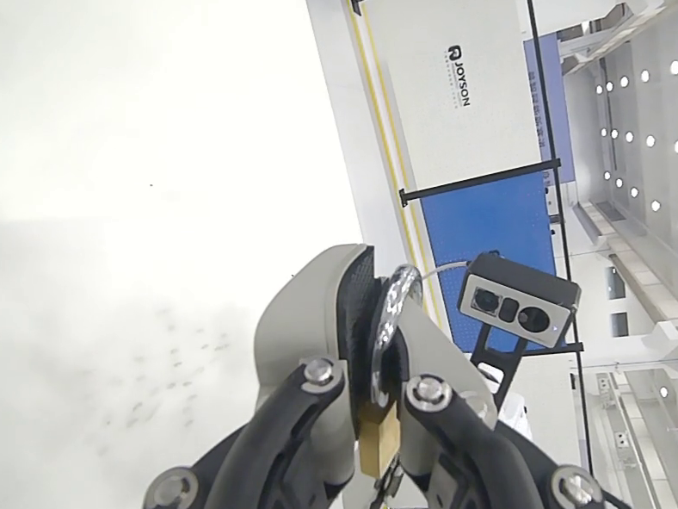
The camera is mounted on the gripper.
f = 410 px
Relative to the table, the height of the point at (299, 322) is 7.8 in.
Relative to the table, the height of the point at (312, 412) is 8.2 in.
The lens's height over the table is 10.0 in.
